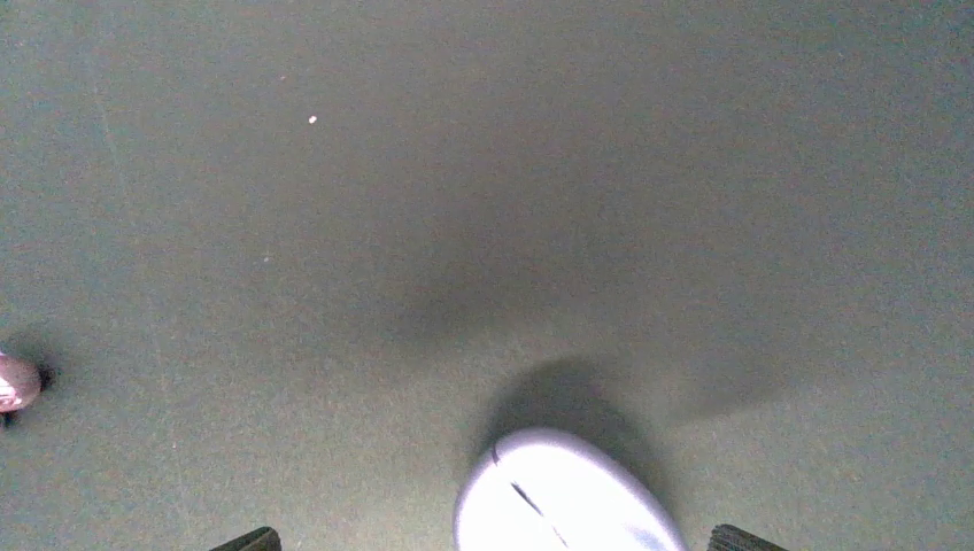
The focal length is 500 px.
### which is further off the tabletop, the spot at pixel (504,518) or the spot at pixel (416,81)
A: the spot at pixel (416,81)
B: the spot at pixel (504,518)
B

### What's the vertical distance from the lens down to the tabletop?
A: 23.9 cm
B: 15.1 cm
B

